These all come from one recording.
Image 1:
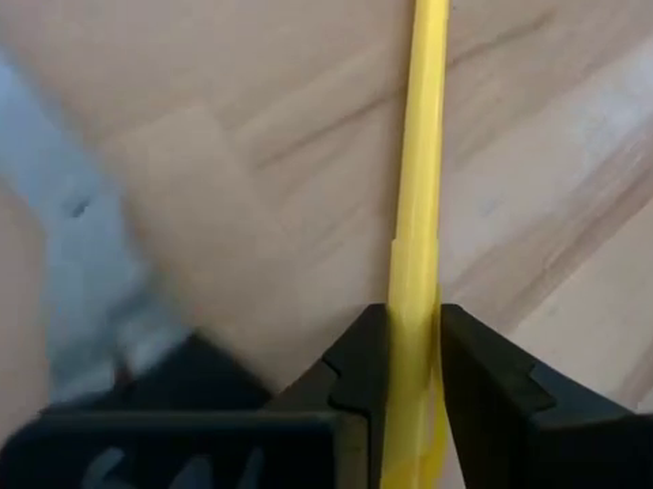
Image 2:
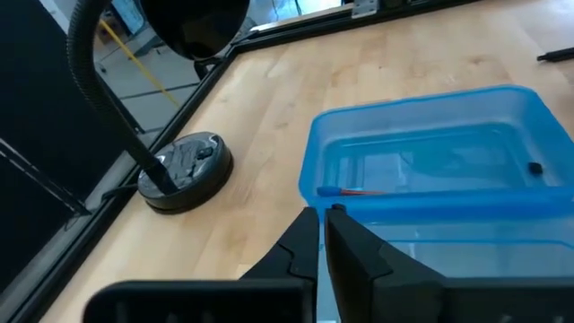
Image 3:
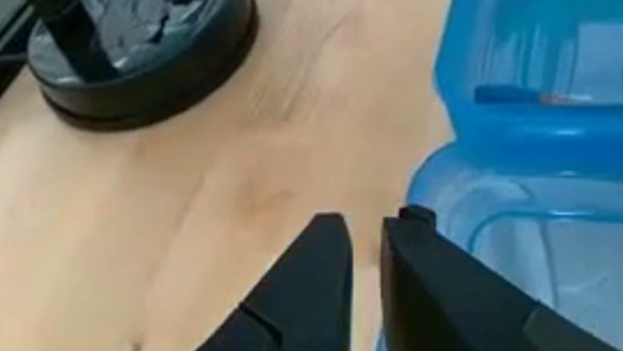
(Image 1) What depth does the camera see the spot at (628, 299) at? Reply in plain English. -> It's roughly 0.11 meters from the lens.
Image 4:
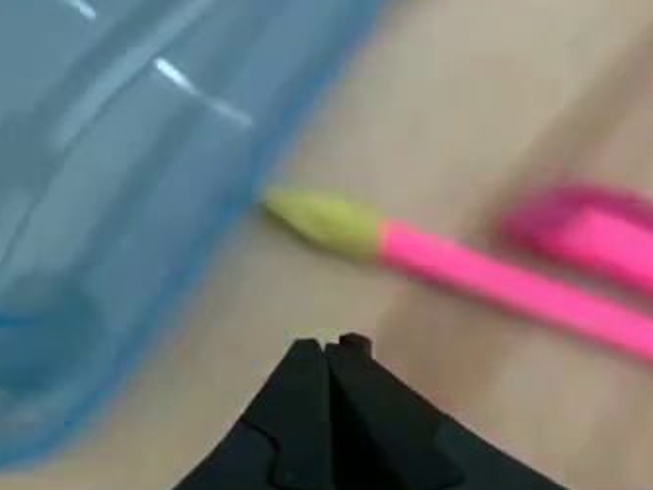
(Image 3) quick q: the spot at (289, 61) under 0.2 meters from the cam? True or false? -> false
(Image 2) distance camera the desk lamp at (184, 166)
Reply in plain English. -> Roughly 0.39 meters.
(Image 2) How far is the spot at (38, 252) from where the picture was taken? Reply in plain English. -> Maybe 1.87 meters.
